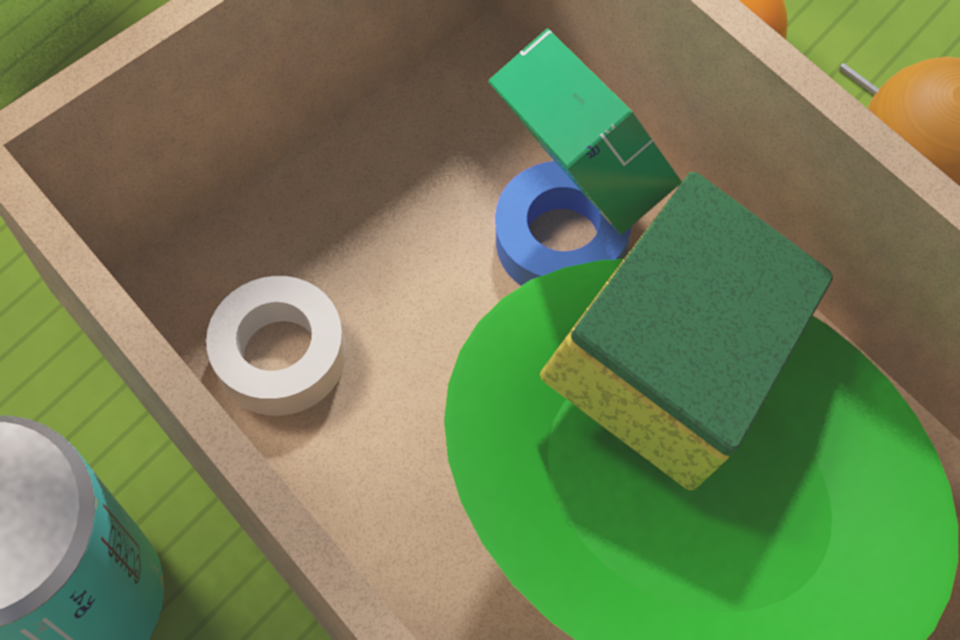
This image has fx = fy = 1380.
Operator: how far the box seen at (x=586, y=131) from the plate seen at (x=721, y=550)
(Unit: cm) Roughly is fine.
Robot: 16 cm
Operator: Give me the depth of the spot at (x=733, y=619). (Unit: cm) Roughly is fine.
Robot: 46 cm
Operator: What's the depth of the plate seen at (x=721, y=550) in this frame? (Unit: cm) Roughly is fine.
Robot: 48 cm
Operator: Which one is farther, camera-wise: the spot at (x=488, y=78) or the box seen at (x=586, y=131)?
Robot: the spot at (x=488, y=78)
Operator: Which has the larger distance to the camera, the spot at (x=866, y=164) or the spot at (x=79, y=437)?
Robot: the spot at (x=79, y=437)
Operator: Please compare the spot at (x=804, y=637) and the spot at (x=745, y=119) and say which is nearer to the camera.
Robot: the spot at (x=804, y=637)
